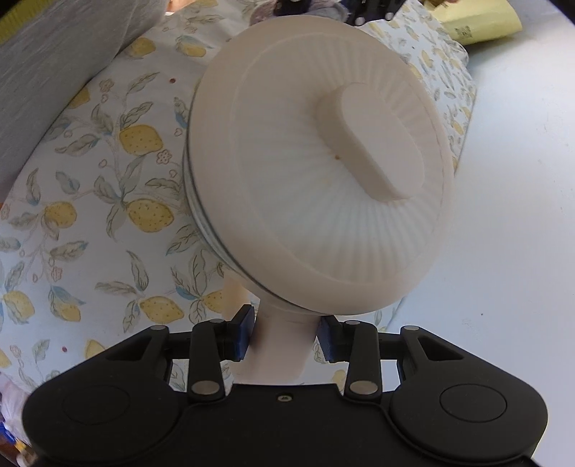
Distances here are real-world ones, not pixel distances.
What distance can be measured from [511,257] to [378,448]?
1.187 feet

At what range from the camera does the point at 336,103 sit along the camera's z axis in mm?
83

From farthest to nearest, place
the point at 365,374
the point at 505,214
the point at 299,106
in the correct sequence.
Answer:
1. the point at 505,214
2. the point at 299,106
3. the point at 365,374

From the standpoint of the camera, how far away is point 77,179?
19.5 cm

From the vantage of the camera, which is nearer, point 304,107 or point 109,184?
point 304,107

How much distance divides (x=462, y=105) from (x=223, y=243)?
66.7 cm

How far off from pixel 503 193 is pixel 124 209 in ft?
1.70

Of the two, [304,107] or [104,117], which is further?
[104,117]

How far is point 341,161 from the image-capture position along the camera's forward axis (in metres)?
0.09

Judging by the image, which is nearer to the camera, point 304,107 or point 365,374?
point 365,374

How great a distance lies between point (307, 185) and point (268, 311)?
0.184 feet

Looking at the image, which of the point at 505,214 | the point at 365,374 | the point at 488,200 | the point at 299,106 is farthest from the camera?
the point at 488,200

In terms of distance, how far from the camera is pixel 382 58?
0.332ft

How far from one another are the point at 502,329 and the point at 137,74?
0.51m

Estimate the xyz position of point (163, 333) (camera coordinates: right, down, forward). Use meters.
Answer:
(-0.042, 0.028, 0.080)

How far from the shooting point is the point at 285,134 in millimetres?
83

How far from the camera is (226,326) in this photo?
97 mm

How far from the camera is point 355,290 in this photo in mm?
98

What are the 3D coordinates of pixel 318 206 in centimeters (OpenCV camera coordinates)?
(1.1, -1.5, 8.9)

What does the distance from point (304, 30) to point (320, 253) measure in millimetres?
95

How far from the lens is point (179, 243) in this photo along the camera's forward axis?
246 millimetres

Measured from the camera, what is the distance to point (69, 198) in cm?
19.3

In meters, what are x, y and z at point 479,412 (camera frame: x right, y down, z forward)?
(0.044, 0.037, 0.040)
